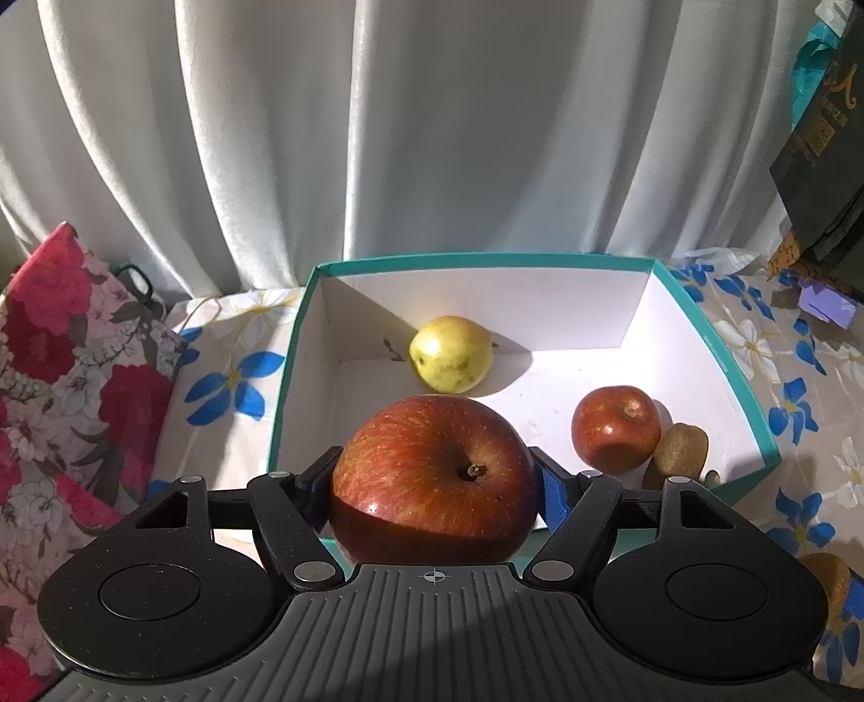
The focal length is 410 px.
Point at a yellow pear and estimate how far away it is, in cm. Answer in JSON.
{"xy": [451, 349], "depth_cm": 30.4}
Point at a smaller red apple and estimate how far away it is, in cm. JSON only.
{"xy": [616, 420], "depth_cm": 25.8}
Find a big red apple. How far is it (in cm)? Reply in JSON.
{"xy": [433, 484], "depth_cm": 9.5}
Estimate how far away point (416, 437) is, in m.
0.103
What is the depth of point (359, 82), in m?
0.276
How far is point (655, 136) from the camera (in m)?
0.371
